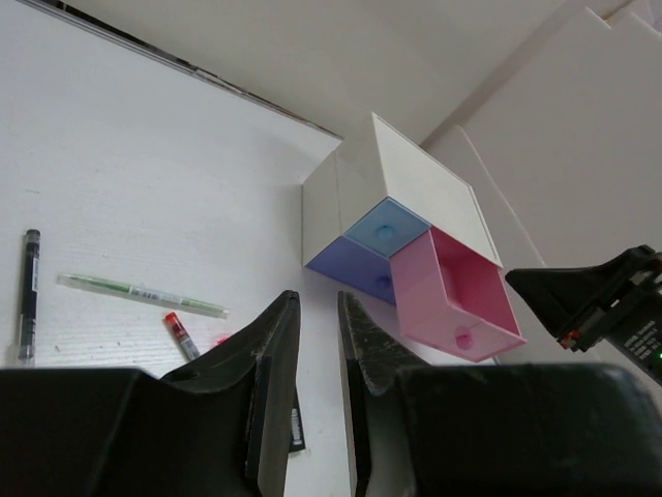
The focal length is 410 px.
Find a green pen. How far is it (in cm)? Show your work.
Pixel: (90, 284)
Edges: (58, 276), (228, 312)
Size in the image = √((228 - 58)² + (312 - 276)²) = 174 px
True size ≈ 15.2 cm
Distance from the camera = focal length · true size / size in the image = 410 · 15.2 / 174 = 35.8 cm
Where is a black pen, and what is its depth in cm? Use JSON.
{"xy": [31, 259], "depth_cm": 31.4}
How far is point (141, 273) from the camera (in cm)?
37.7
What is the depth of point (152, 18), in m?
0.559
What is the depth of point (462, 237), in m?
0.518
